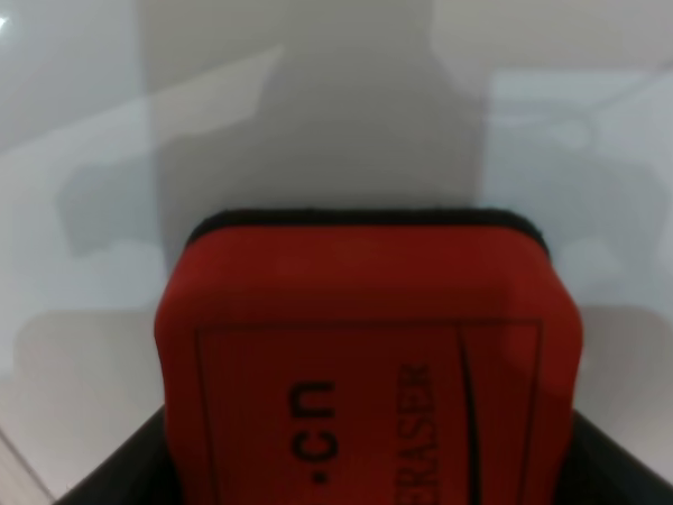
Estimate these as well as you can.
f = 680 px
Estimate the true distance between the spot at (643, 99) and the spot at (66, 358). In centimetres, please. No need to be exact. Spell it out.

nine centimetres

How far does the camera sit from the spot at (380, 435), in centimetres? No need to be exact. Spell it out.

nine centimetres

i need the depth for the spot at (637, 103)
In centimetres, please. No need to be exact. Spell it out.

nine centimetres

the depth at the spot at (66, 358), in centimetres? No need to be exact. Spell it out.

eleven centimetres

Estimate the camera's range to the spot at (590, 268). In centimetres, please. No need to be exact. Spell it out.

ten centimetres

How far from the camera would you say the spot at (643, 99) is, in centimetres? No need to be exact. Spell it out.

nine centimetres

